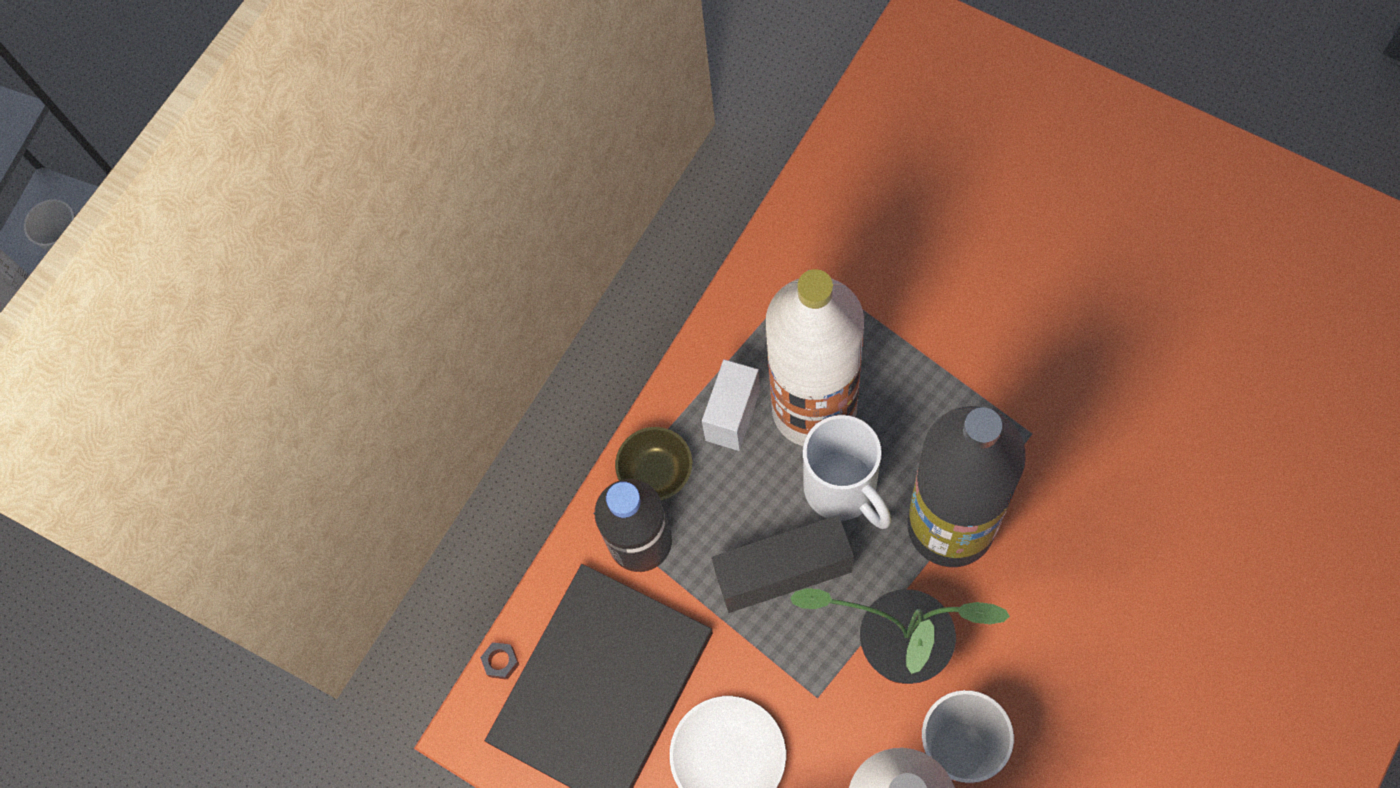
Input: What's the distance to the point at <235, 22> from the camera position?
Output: 1.3 m
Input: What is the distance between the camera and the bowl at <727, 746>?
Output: 1.5 m
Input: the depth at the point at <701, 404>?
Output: 1.6 m
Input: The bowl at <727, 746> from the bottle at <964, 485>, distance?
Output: 0.4 m
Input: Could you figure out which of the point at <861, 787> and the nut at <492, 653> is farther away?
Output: the nut at <492, 653>
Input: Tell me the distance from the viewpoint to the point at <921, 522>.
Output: 1.5 m
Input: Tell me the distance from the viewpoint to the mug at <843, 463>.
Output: 1.6 m
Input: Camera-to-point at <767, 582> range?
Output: 1.5 m
